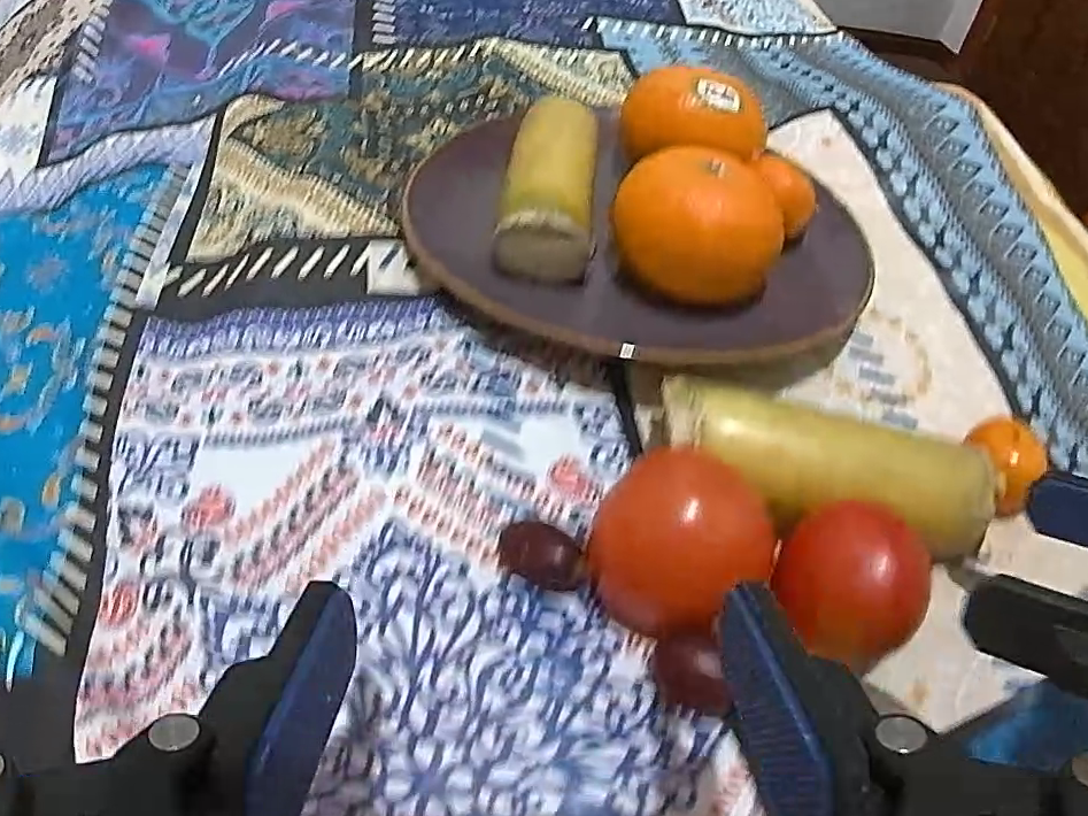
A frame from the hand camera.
If the image's left-right axis were kept as is, which side of the long yellow fruit at [850, 464] would the yellow-green roll at [548, 186] be on: right or left?
(1) right (2) left
Answer: 2
To correct an aim that landed on the yellow-green roll at [548, 186] when the long yellow fruit at [850, 464] was the target, which way in the image should it move, right or left?
(1) left (2) right
Answer: 2
